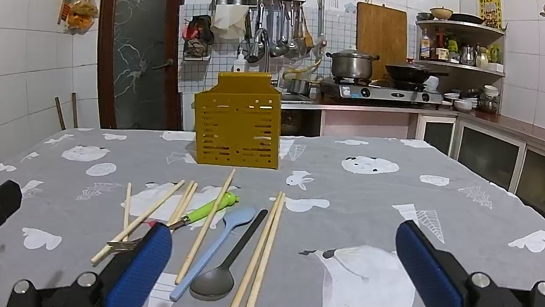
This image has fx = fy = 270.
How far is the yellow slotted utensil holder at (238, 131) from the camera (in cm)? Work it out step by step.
Actual size: about 15.3 cm
Edge pixels: (194, 117), (280, 121)
Apparent size = sqrt((280 - 194)^2 + (121 - 117)^2) = 86 px
Distance = focal length * actual size / apparent size = 270 * 15.3 / 86 = 48.0 cm
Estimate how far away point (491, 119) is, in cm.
126.9
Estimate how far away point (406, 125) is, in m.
1.451
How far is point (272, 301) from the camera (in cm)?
19.0
